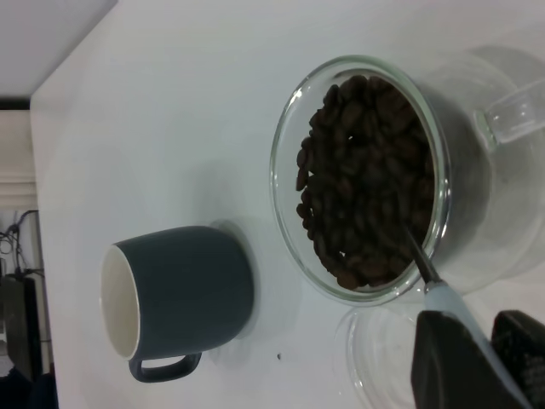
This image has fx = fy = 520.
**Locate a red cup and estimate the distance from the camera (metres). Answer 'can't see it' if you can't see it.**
can't see it

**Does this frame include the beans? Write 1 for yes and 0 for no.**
1

